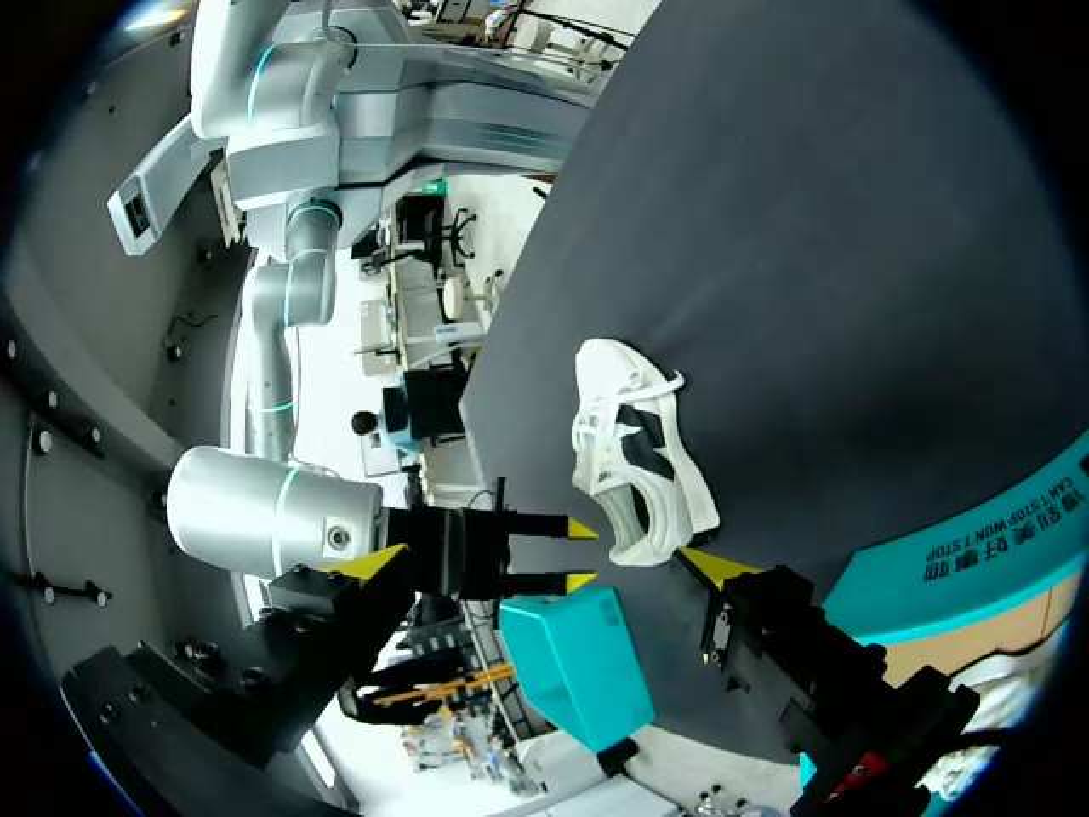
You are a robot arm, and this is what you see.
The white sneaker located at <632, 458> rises 0.107 m from the table.
